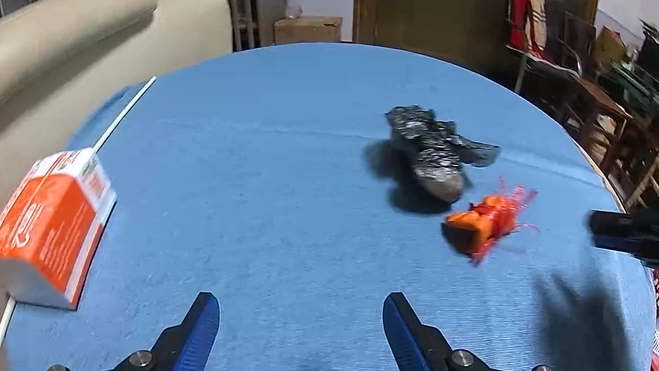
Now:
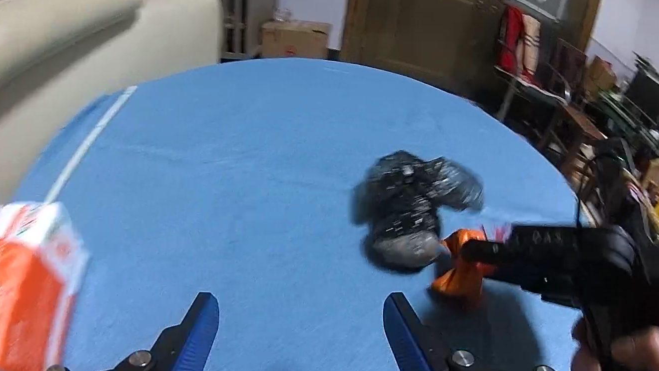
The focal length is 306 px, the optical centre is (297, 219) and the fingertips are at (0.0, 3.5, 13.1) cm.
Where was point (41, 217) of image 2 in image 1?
[79, 157]
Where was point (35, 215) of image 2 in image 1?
[74, 156]
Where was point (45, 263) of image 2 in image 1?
[81, 190]
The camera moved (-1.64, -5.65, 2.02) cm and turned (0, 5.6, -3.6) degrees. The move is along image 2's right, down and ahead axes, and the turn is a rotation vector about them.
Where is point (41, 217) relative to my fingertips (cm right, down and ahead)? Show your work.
Match in image 1: (79, 157)
Lens distortion: too large to triangulate
Depth: about 16.7 cm
Right of the camera: about -18.9 cm
Down from the camera: about -0.1 cm
Offset = (right, down, depth) - fingertips = (-18.9, -0.1, 16.7) - (0.0, 3.5, 13.1) = (-18.9, -3.6, 3.6) cm
Is that point where the fingertips would close? no
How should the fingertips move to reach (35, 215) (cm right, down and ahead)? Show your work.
Match in image 1: (74, 156)
Lens distortion: too large to triangulate
Depth: about 16.6 cm
Right of the camera: about -19.6 cm
Down from the camera: about -0.3 cm
Offset = (right, down, depth) - fingertips = (-19.6, -0.3, 16.6) - (0.0, 3.5, 13.1) = (-19.6, -3.8, 3.5) cm
Is that point where the fingertips would close? no
